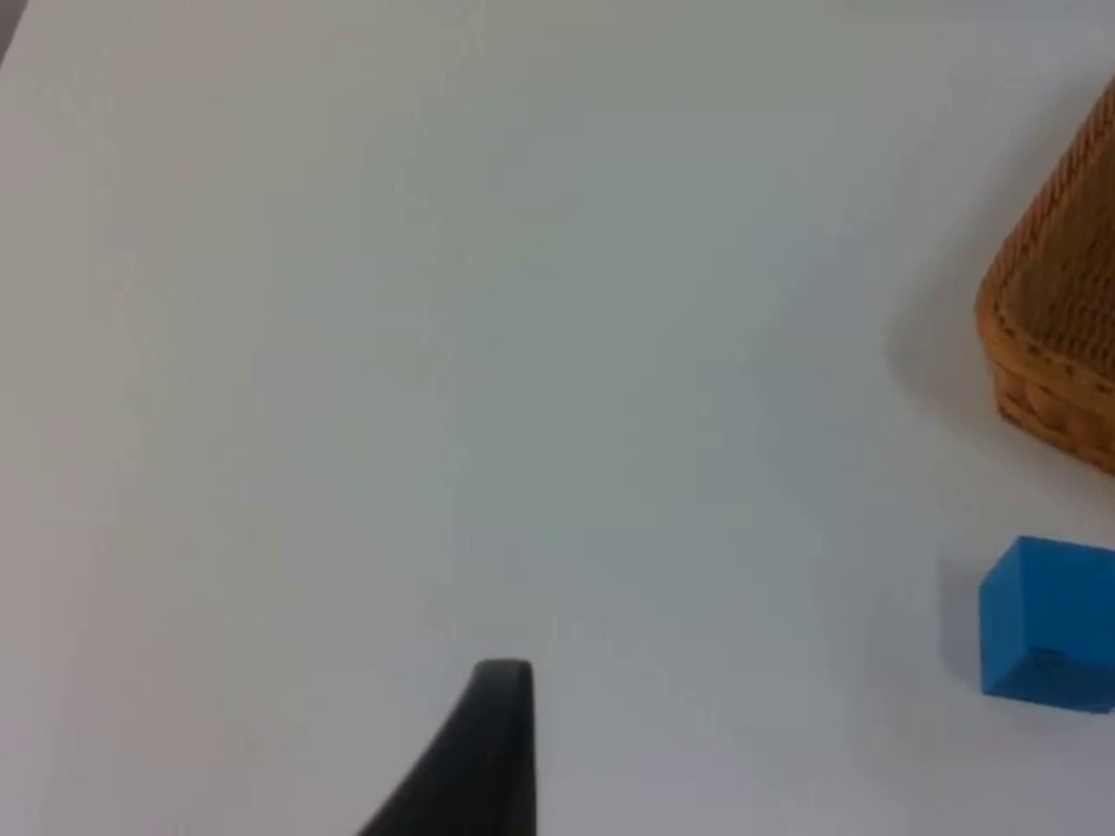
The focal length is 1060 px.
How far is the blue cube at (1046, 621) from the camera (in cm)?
42.4
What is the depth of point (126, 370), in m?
0.507
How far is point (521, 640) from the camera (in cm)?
43.8
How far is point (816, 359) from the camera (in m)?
0.519
